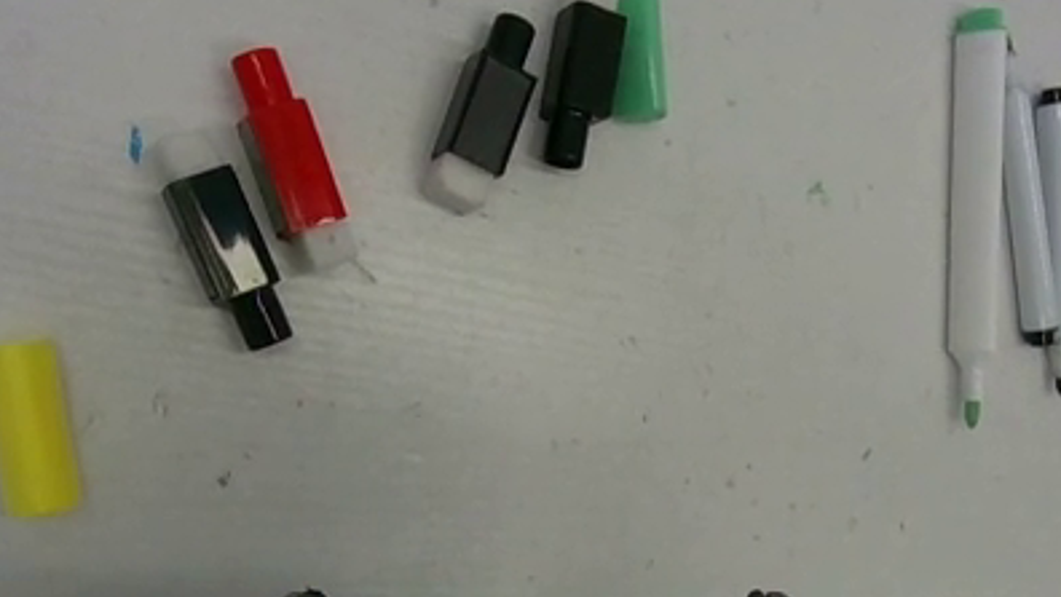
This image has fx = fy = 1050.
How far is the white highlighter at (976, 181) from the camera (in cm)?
28.1
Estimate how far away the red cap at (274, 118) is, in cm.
18.7
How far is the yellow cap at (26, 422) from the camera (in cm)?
18.1
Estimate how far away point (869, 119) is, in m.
0.270
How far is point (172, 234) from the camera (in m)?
0.193
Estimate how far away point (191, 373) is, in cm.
19.6
